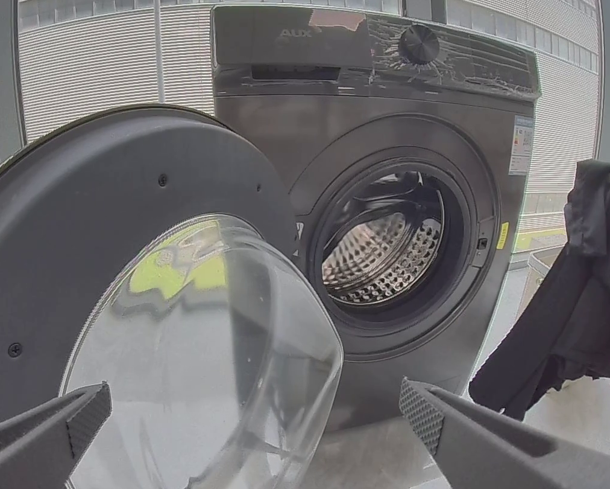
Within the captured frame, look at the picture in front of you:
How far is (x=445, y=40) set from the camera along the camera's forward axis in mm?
411

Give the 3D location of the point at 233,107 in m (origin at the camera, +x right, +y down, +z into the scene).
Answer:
(-0.088, -0.177, 0.372)

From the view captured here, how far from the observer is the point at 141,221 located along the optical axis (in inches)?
6.68

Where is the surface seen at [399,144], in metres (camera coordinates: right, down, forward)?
(0.148, -0.150, 0.464)

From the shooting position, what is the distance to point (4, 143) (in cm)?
69.0

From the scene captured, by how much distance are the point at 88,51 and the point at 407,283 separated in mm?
1160

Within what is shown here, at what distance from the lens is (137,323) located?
0.580 feet

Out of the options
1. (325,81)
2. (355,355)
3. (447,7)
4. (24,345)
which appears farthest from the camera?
(447,7)

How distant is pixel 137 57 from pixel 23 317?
1.03 meters

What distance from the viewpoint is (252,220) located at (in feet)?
0.99

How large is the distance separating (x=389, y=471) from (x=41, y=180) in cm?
77.7

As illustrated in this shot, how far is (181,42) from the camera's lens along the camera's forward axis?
83.2cm

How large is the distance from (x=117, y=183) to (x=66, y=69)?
105.5 centimetres

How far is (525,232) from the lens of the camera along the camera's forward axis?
1601mm

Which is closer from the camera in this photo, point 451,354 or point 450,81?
point 450,81

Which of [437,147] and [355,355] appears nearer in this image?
[437,147]

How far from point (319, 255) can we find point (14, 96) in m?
1.11

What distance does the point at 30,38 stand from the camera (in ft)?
2.20

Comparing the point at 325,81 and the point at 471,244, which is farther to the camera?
the point at 471,244

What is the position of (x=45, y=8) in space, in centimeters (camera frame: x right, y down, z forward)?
(-84.3, -80.9, 65.3)

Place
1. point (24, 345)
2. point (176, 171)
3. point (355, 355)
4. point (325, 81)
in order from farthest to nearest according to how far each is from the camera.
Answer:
point (355, 355) > point (325, 81) > point (176, 171) > point (24, 345)

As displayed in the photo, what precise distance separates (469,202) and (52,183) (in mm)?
599

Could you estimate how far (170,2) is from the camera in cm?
78.0
